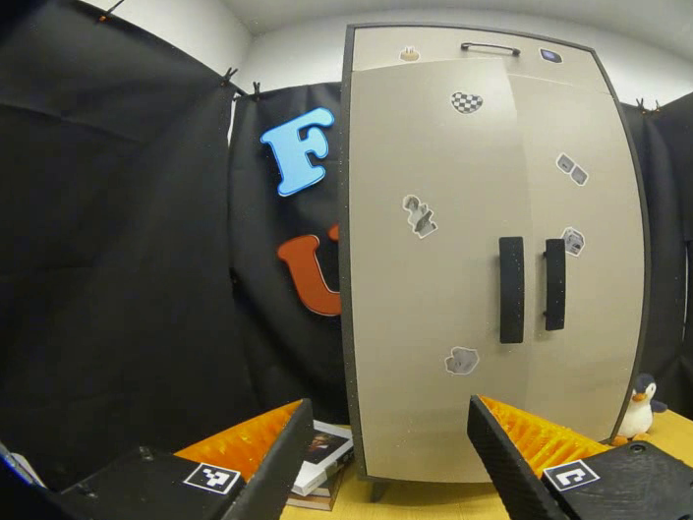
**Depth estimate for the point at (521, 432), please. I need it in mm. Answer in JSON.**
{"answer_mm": 91}

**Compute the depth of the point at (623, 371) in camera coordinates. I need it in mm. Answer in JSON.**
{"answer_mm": 349}

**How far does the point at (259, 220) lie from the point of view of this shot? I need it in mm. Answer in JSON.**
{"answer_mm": 1032}

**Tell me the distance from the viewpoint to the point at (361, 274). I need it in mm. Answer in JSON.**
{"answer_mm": 436}

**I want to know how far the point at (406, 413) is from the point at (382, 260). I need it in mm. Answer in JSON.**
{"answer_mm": 271}

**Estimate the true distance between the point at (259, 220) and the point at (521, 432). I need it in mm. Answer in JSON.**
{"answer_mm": 1036}

